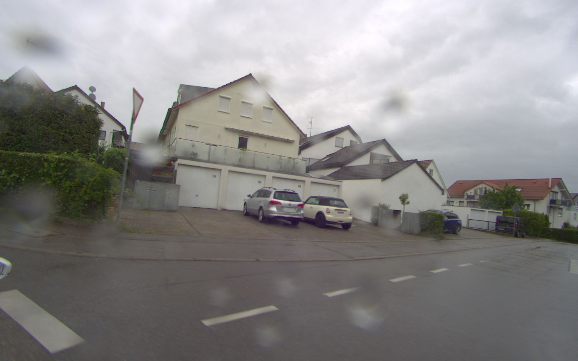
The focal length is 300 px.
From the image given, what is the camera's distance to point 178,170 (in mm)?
16191

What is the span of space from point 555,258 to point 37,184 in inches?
769

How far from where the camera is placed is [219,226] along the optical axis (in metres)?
10.1

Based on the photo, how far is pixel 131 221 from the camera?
857 cm

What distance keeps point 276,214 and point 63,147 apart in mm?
7977

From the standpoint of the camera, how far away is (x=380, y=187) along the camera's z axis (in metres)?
19.9

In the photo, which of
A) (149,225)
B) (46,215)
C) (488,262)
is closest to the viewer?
(46,215)

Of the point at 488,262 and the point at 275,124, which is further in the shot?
the point at 275,124

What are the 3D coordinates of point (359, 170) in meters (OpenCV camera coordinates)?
(5.90, -1.52, 25.31)

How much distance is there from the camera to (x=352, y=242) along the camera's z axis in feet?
32.5

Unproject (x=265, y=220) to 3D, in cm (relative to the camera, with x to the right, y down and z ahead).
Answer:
(-102, 129, 1252)

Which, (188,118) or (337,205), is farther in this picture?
(188,118)

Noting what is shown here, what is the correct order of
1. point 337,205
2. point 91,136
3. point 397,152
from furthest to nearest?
point 397,152 > point 337,205 > point 91,136

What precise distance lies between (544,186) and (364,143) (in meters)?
41.1

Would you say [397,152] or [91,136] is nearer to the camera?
[91,136]

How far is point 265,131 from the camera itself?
79.3 feet

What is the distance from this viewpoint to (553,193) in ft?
175

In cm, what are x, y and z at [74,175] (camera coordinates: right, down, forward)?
(-496, -29, 682)

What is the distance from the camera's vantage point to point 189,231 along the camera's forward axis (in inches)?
329

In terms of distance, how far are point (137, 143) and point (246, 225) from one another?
69.4 m

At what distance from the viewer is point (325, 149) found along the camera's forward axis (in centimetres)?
3684

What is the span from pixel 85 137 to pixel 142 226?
554cm

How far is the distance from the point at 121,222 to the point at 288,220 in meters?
6.19
